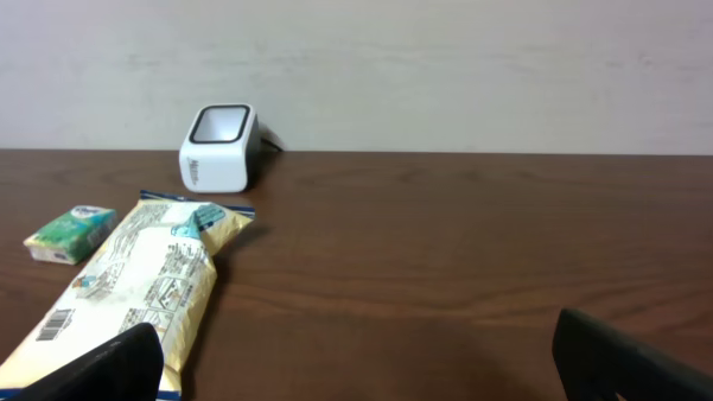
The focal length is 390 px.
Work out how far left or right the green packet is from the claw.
left: 28.2 centimeters
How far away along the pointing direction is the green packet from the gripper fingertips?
25.8 centimeters
